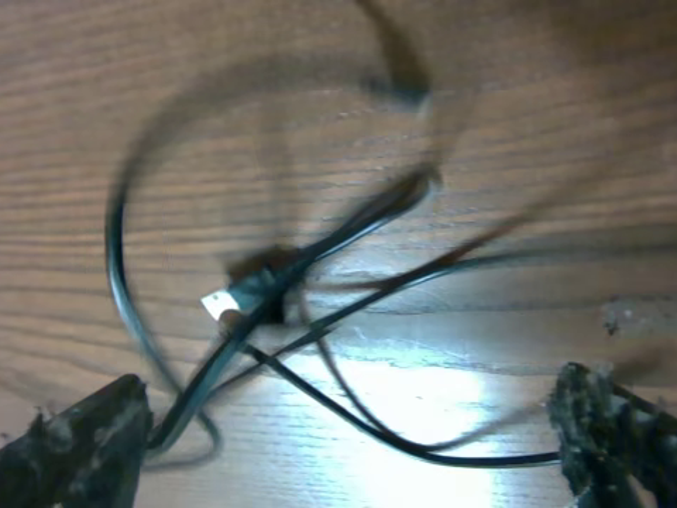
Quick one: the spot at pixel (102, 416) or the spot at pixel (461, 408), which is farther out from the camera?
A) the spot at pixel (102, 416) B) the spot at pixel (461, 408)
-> B) the spot at pixel (461, 408)
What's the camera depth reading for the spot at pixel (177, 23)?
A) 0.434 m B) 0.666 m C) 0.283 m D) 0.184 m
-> D) 0.184 m
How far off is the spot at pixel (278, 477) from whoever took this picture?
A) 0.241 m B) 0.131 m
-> A) 0.241 m
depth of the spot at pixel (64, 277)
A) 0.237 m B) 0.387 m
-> A) 0.237 m
